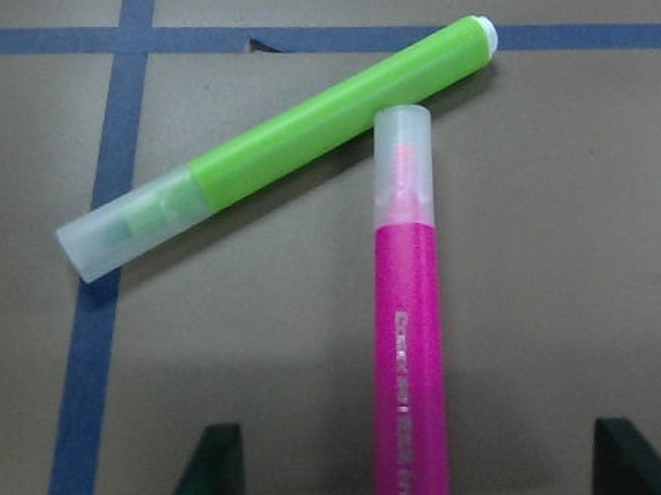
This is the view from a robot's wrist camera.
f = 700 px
In 3D, how far are the fingertips from the pink pen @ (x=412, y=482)? Use mm. A rough figure will do. Say it as you would aloud.
sixteen millimetres

